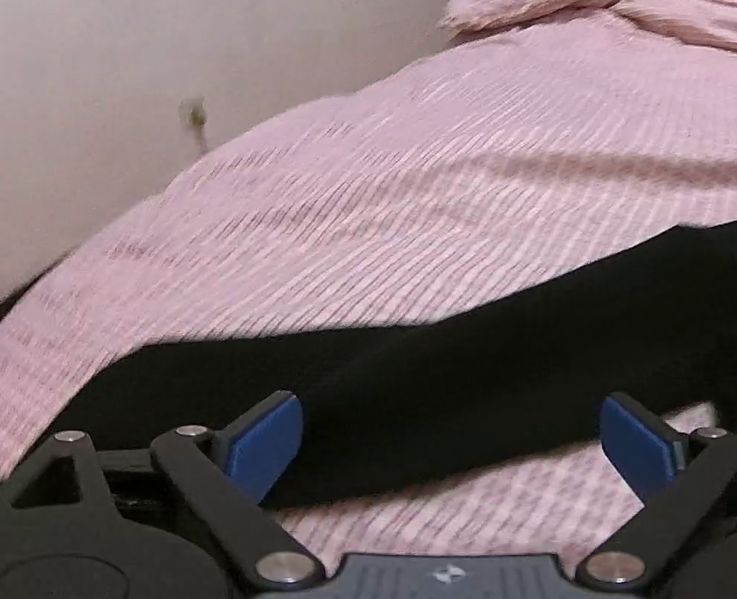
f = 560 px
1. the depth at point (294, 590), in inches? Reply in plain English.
Point (294, 590) appears at a camera distance of 2.4 in.
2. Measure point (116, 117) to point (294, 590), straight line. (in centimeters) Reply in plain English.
Point (116, 117) and point (294, 590) are 158.7 cm apart.
